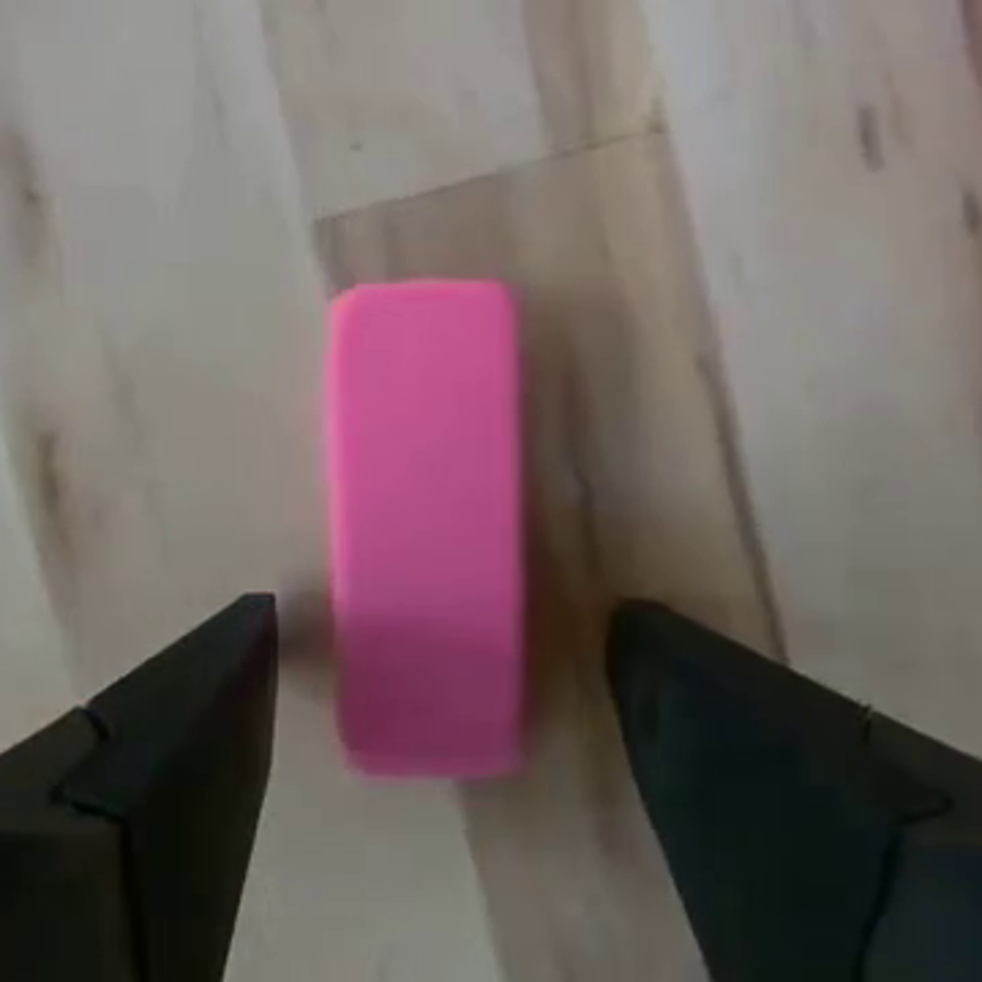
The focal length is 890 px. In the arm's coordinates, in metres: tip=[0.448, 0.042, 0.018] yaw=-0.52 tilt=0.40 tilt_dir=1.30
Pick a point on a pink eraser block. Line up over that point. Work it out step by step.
Pink eraser block: pixel (424, 336)
Spot straight below the gripper: (453, 653)
Offset right in the picture ≈ -0.002 m
Offset up in the picture ≈ 0.036 m
Picture right, in the arm's axes = (cos(yaw), sin(yaw)) = (cos(-0.52), sin(-0.52)) = (0.868, -0.497)
Picture up, in the arm's axes = (-sin(yaw), cos(yaw)) = (0.497, 0.868)
Move = offset right × picture right + offset up × picture up = -0.002 × (0.868, -0.497) + 0.036 × (0.497, 0.868) = (0.016, 0.032) m
New position = tip + move = (0.448, 0.042) + (0.016, 0.032) = (0.464, 0.074) m
Distance to move = √(0.016² + 0.032²) = 0.036 m
Lined up already (within 0.02 m)? 0.036 ≥ 0.02, so no
